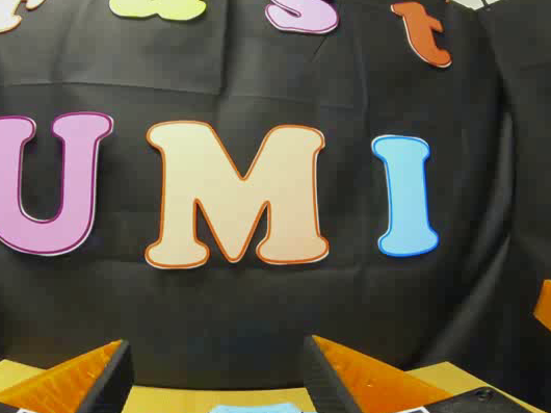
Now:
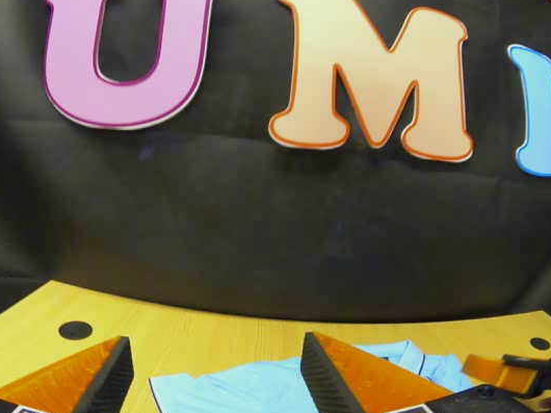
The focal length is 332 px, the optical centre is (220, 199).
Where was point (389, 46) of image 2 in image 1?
[243, 174]
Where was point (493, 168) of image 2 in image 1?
[353, 259]
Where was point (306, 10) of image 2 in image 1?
[172, 153]
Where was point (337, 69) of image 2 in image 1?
[197, 202]
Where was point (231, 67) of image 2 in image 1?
[115, 206]
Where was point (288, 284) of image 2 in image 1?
[181, 366]
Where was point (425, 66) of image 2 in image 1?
[278, 184]
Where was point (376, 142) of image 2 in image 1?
[233, 258]
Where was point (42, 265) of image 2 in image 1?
out of view
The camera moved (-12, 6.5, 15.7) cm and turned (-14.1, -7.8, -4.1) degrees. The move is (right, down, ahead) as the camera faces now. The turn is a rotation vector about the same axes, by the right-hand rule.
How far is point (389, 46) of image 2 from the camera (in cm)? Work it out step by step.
Same point in image 1: (243, 174)
Lens distortion: too large to triangulate
Depth ≈ 40.1 cm
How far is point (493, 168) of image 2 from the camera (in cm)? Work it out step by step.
Same point in image 1: (353, 259)
Lens distortion: too large to triangulate
Depth ≈ 40.9 cm
